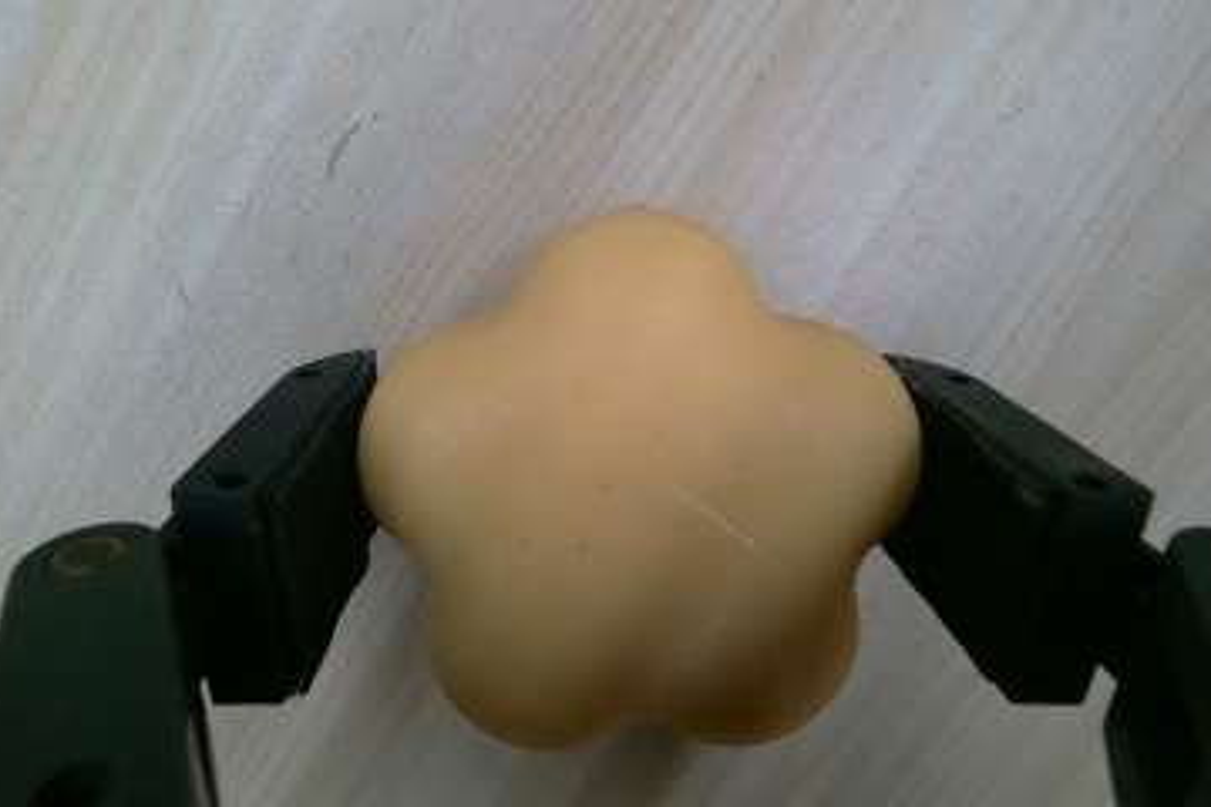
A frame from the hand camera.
Determine whether the flower-shaped soap is wider than 26 millimeters.
Yes
Find the distance between the flower-shaped soap and the camera.
69 millimeters
